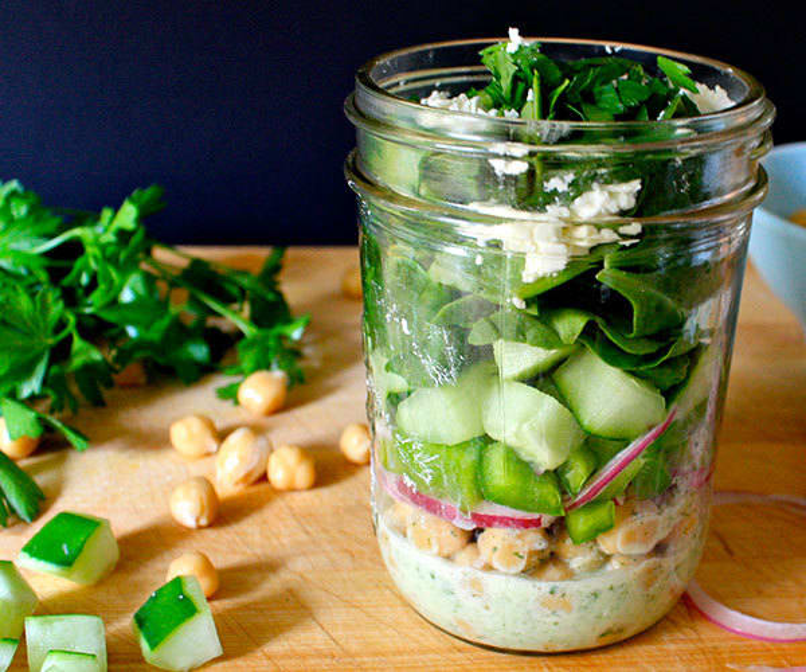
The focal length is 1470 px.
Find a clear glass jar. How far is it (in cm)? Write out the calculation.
Position in the image: (546, 347)
Edges: (540, 648), (551, 40)
Size in the image = sqrt((551 - 540)^2 + (648 - 40)^2) = 608 px
Actual size ≈ 12.7 cm
Distance from the camera = focal length * actual size / size in the image = 1470 * 12.7 / 608 = 30.7 cm
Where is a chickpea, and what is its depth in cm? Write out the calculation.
Position in the image: (513, 549)
Edges: (478, 547), (550, 551)
Size in the image = sqrt((550 - 478)^2 + (551 - 547)^2) = 72 px
Actual size ≈ 1.5 cm
Distance from the camera = focal length * actual size / size in the image = 1470 * 1.5 / 72 = 30.6 cm
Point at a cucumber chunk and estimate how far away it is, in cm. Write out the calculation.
Position in the image: (609, 397)
Edges: (556, 370), (658, 422)
Size in the image = sqrt((658 - 556)^2 + (422 - 370)^2) = 114 px
Actual size ≈ 2.3 cm
Distance from the camera = focal length * actual size / size in the image = 1470 * 2.3 / 114 = 29.7 cm
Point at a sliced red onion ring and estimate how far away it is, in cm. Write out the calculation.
Position in the image: (457, 515)
Edges: (379, 479), (547, 526)
Size in the image = sqrt((547 - 379)^2 + (526 - 479)^2) = 174 px
Actual size ≈ 3.8 cm
Distance from the camera = focal length * actual size / size in the image = 1470 * 3.8 / 174 = 32.1 cm
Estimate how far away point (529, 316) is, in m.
0.30
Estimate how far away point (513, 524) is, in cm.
31.3
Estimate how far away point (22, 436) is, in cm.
41.2
